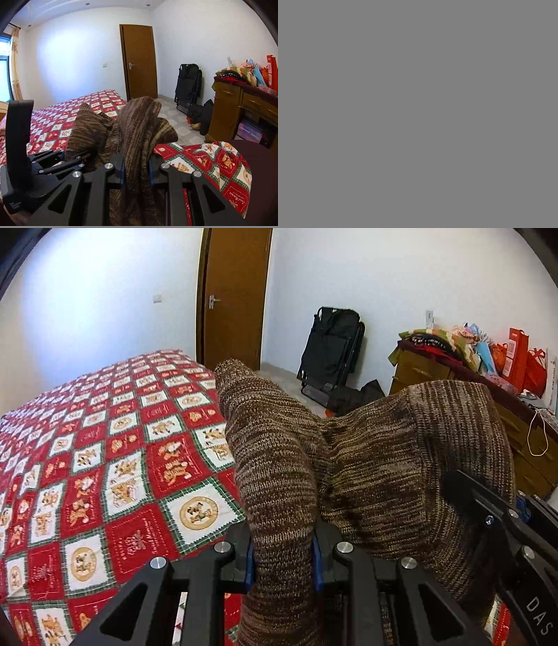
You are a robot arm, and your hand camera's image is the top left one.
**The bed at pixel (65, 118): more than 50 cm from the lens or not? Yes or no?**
yes

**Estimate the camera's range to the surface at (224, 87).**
approx. 60.8 cm

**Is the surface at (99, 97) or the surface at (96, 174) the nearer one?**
the surface at (96, 174)

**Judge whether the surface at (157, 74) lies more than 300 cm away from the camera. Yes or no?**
no

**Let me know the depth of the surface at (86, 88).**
approx. 187.3 cm

